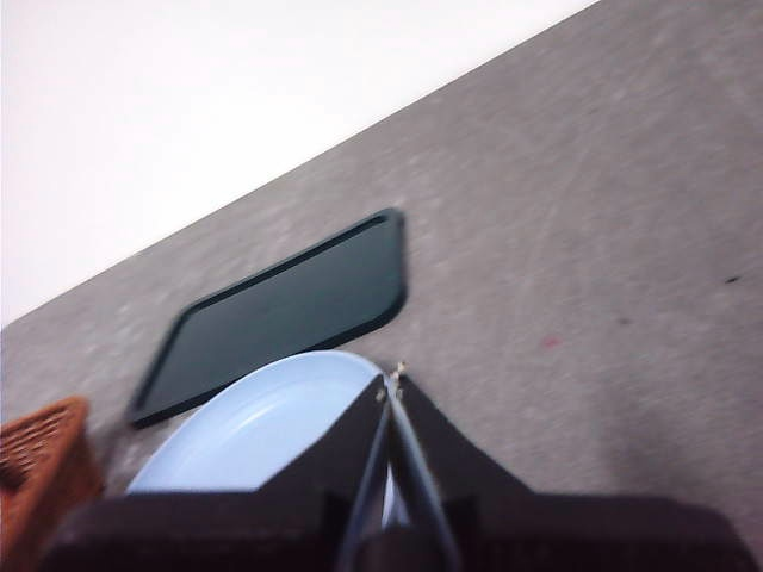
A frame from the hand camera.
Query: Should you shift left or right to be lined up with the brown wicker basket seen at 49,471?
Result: left
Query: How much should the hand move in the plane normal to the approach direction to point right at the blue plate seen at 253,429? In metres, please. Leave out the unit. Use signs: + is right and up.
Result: -0.09, -0.15
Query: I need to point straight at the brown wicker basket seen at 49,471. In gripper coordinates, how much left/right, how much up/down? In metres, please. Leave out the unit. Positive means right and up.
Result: -0.21, -0.16
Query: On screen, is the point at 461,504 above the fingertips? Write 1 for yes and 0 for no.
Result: 0
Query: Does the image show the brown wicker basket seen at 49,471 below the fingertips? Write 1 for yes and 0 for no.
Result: 1
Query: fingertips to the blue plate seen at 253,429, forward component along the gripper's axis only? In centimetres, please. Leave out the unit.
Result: 20
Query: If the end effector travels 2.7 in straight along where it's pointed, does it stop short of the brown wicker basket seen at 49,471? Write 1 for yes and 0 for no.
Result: 1
